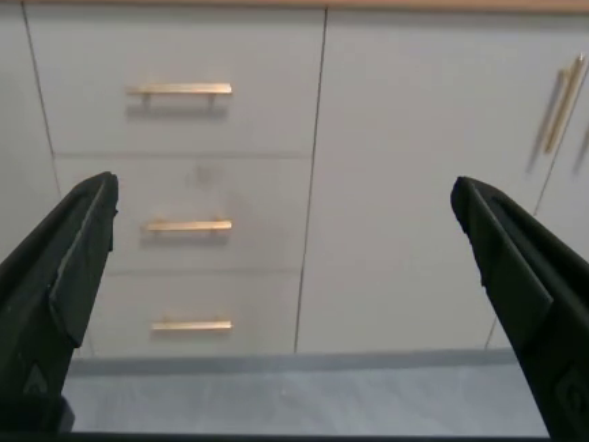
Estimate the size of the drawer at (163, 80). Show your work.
True span: about 40.1 cm
Edges: (40, 78), (317, 83)
Apparent span = sqrt((317 - 40)^2 + (83 - 78)^2) = 277 px
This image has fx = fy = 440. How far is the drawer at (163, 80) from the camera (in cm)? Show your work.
Depth = focal length * true span / apparent span = 440 * 40.1 / 277 = 63.7 cm
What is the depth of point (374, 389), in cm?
96.1
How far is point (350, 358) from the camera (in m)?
1.00
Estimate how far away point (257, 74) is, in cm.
65.2
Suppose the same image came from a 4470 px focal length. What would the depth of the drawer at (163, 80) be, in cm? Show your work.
Depth = focal length * true span / apparent span = 4470 * 40.1 / 277 = 647.1 cm
